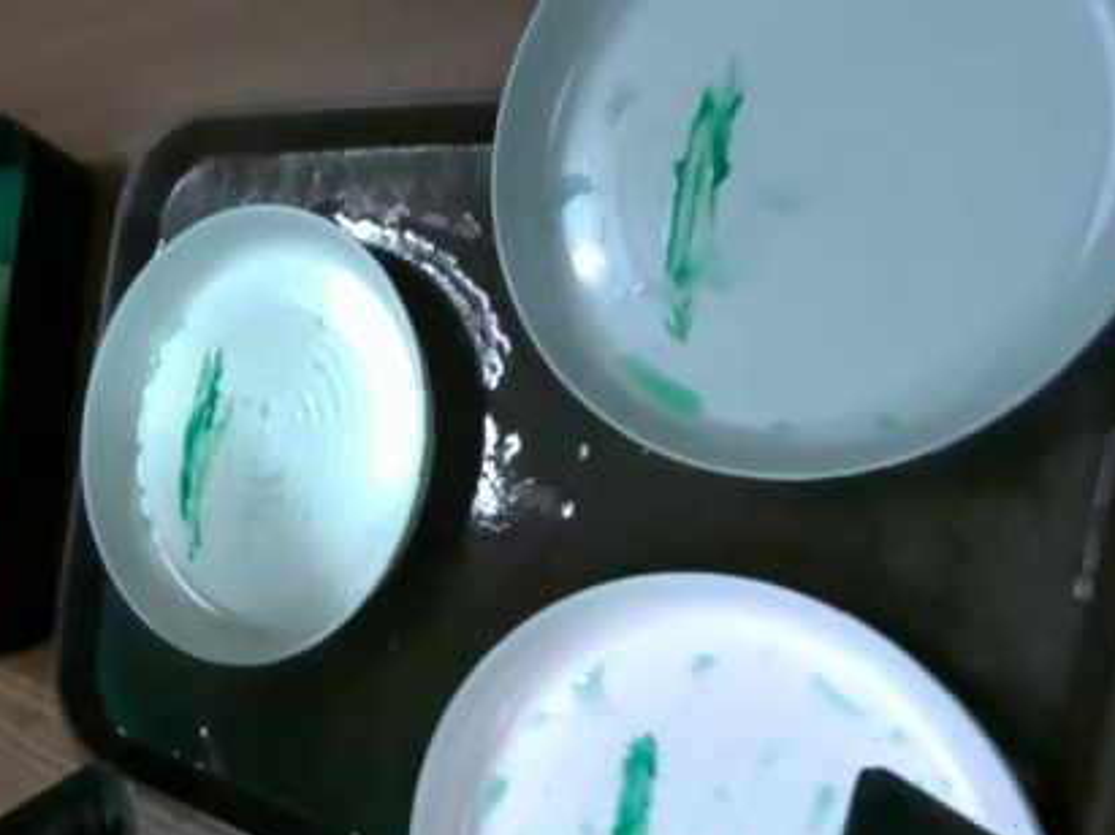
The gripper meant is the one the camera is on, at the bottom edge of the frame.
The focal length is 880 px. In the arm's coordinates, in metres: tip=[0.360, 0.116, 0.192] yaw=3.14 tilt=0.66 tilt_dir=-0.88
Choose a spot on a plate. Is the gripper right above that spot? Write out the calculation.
Plate: pixel (668, 722)
Going straight down, the gripper lands at: (773, 639)
Offset right in the picture ≈ -0.033 m
Offset up in the picture ≈ -0.028 m
Picture right, in the arm's axes = (cos(yaw), sin(yaw)) = (cos(3.14), sin(3.14)) = (-1.000, 0.002)
Picture up, in the arm's axes = (-sin(yaw), cos(yaw)) = (-0.002, -1.000)
Move = offset right · picture right + offset up · picture up = -0.033 · (-1.000, 0.002) + (-0.028) · (-0.002, -1.000) = (0.033, 0.028) m
Target = tip + move = (0.360, 0.116) + (0.033, 0.028) = (0.393, 0.144) m
Length of the move = √(0.033² + 0.028²) = 0.043 m
Lined up (within 0.02 m)? 0.043 ≥ 0.02, so no
